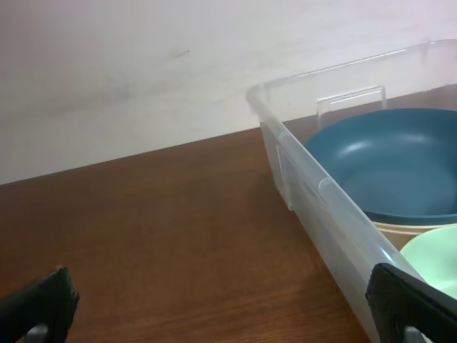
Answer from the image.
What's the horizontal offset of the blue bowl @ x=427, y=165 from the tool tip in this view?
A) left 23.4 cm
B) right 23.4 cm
B)
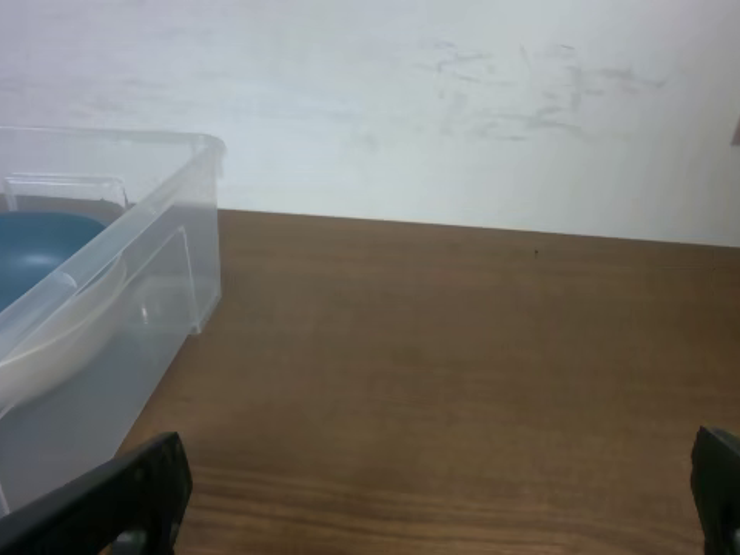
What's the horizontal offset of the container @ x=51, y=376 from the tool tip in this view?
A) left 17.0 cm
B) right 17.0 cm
A)
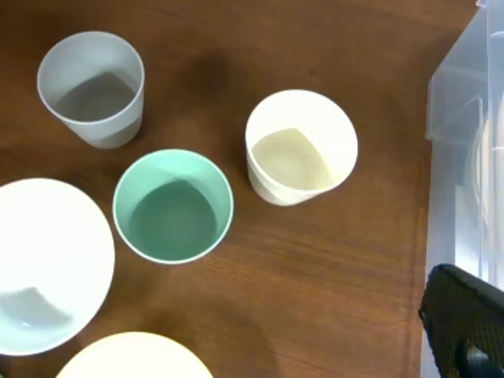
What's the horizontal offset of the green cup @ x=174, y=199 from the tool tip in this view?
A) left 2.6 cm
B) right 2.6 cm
A)
